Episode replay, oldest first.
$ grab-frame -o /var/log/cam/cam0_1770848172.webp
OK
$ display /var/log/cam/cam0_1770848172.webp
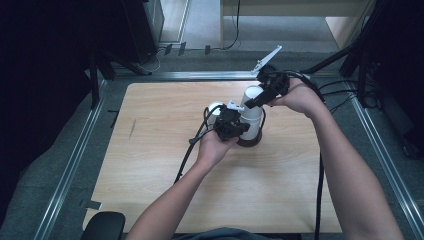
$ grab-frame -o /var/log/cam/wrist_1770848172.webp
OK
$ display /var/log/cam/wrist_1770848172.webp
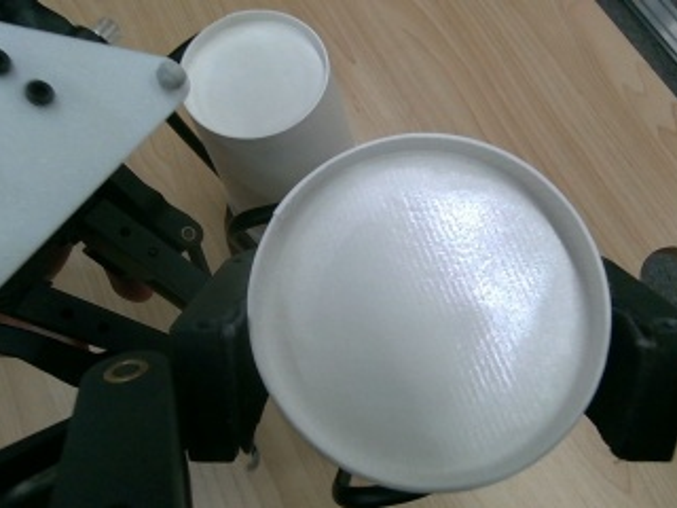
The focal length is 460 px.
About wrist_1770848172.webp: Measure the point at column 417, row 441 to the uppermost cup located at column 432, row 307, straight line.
20 mm

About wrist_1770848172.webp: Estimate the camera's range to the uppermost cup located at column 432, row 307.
73 mm

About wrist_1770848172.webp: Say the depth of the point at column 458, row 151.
78 mm

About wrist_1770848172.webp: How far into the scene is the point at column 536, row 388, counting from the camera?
69 mm

